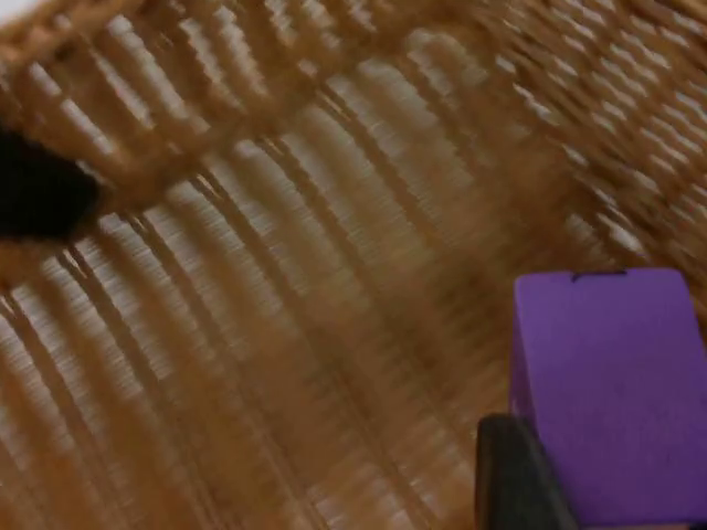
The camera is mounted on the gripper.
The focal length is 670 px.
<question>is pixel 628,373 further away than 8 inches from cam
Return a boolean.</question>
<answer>false</answer>
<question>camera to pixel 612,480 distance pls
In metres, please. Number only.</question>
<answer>0.099</answer>
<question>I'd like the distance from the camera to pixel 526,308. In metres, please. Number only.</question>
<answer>0.116</answer>
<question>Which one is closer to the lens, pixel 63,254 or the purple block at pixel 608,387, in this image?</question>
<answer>purple block at pixel 608,387</answer>
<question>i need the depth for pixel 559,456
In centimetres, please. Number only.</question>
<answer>10.1</answer>
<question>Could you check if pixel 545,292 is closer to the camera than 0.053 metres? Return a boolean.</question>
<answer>false</answer>
